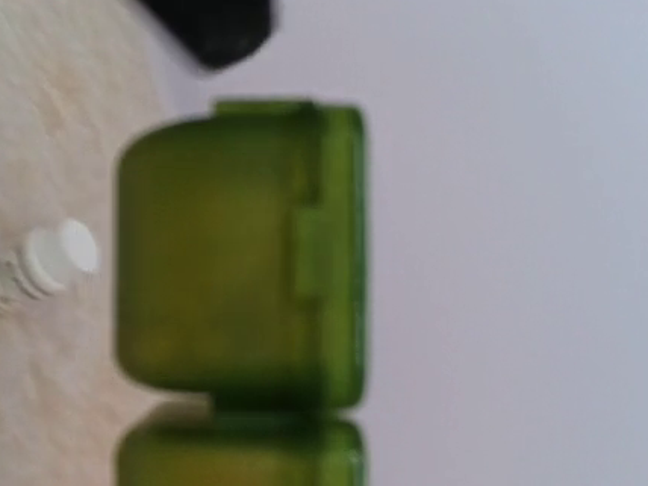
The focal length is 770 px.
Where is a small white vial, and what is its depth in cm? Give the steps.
Position in the image: (35, 271)
Edges: (24, 241), (51, 296)
Size in the image = √((51 − 24)² + (296 − 241)²) = 61 px
Physical size ≈ 3.0 cm
Distance = focal length × physical size / size in the image = 770 × 3.0 / 61 = 37.9 cm
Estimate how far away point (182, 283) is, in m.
0.07
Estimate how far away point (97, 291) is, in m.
0.49
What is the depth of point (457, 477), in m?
0.62
